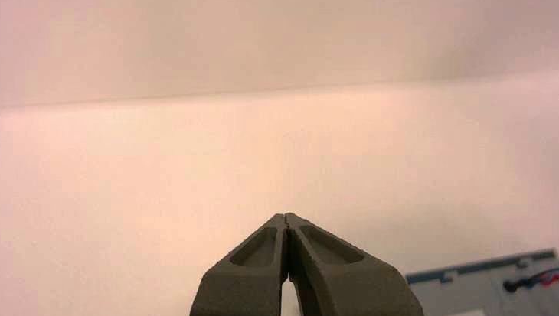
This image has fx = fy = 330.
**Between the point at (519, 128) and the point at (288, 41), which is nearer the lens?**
point at (288, 41)

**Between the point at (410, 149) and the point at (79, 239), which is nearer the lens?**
point at (79, 239)

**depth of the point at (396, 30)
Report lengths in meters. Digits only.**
0.509

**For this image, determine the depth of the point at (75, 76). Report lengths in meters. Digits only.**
0.465

